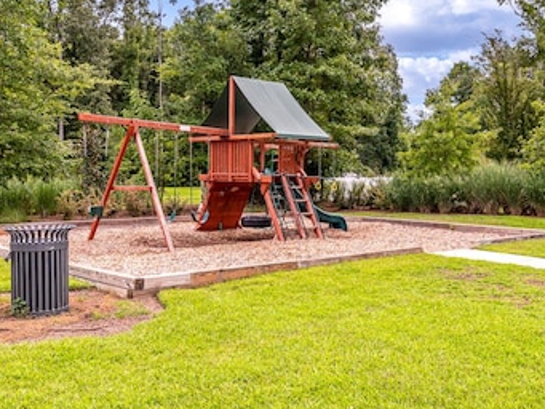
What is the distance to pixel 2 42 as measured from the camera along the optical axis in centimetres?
1324

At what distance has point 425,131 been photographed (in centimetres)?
1633

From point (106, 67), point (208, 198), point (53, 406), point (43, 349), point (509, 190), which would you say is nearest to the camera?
point (53, 406)

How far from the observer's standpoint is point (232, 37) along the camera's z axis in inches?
680

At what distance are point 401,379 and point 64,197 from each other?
39.1 ft

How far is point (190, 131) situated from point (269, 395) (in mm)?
6853

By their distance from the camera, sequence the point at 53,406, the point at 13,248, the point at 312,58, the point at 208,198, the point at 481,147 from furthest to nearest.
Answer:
the point at 481,147
the point at 312,58
the point at 208,198
the point at 13,248
the point at 53,406

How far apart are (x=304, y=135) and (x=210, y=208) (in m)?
2.41

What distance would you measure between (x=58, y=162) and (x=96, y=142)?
4659mm

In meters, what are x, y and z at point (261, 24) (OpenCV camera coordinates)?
(-0.34, -5.59, 17.31)

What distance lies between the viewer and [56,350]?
3.96 meters

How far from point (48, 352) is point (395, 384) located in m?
2.33

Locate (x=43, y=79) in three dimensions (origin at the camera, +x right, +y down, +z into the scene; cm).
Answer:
(-631, -348, 1562)

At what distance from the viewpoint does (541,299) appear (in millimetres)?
5346

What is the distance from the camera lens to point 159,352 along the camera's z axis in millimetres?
3920

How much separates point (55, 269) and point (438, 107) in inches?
527

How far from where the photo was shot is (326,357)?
3.75 m

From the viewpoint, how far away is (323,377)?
11.1 feet

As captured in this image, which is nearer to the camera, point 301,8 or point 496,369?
point 496,369

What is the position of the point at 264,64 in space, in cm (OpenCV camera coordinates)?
(-24, -428, 1706)

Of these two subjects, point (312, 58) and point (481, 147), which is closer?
point (312, 58)

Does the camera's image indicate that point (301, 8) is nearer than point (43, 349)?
No

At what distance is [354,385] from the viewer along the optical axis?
329 cm
